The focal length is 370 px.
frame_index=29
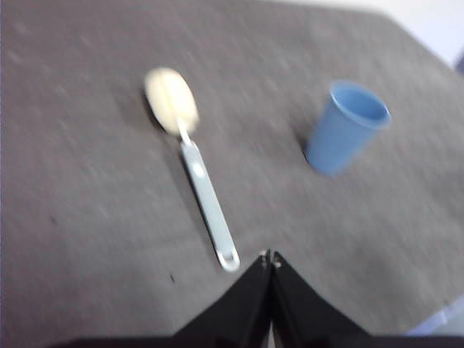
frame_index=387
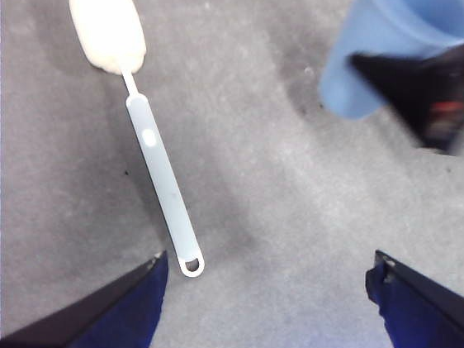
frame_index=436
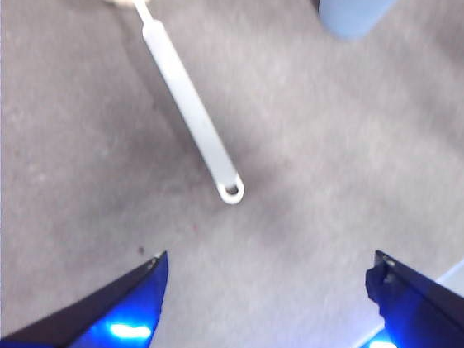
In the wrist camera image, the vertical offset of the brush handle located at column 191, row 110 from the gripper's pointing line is 2.3 cm up.
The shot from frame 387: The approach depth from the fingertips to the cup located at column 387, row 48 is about 16.6 cm.
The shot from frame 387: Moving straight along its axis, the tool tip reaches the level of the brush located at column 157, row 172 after 19.8 cm.
